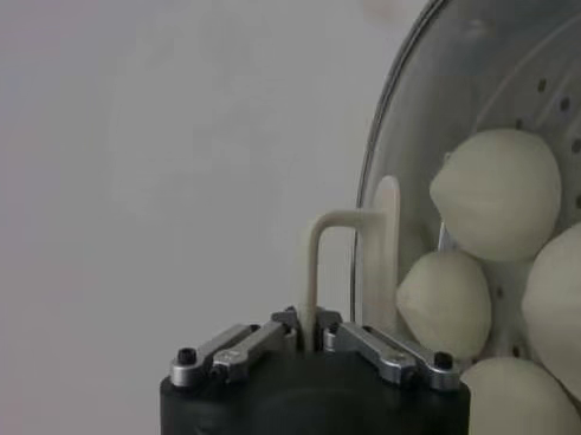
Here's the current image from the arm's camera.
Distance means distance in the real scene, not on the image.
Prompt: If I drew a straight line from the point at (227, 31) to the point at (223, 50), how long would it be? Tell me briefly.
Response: Approximately 0.026 metres.

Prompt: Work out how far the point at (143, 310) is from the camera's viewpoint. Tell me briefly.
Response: 0.452 metres from the camera.

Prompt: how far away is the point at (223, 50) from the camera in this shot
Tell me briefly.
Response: Depth: 0.484 metres.

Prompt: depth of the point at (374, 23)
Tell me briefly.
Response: I'd estimate 0.502 metres.

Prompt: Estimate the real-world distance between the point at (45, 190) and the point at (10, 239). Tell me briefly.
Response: That's roughly 0.068 metres.

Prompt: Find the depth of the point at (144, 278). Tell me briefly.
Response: It's roughly 0.455 metres from the lens.

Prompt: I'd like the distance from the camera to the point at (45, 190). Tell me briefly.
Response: Approximately 0.456 metres.

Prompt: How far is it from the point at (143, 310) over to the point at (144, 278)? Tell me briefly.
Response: My estimate is 0.037 metres.

